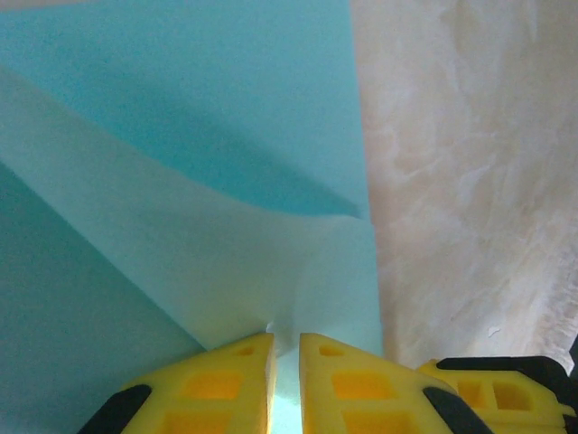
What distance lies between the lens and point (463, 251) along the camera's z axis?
0.146 meters

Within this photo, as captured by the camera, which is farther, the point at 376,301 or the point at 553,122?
the point at 553,122

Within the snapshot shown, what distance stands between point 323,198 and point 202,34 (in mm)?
47

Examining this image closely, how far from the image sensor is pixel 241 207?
0.078 meters

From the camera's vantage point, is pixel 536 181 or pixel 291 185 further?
pixel 536 181

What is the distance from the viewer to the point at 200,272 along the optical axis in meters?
0.077

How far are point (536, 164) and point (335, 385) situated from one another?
0.524 feet

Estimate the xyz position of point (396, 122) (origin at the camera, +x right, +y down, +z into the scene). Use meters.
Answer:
(0.032, -0.028, 0.101)

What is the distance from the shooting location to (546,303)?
0.787ft

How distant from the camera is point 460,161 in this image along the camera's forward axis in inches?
4.98

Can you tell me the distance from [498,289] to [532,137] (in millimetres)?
77

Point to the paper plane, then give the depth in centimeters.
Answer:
(208, 244), 7.6 centimeters

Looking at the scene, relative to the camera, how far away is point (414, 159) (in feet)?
0.363

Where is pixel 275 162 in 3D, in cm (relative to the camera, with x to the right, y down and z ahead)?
(-0.2, -1.3, 8.0)

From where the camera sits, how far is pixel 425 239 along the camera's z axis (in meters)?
0.126

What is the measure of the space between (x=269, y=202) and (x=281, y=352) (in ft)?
0.140

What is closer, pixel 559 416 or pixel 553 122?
pixel 559 416

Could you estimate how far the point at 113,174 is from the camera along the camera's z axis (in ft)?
0.201
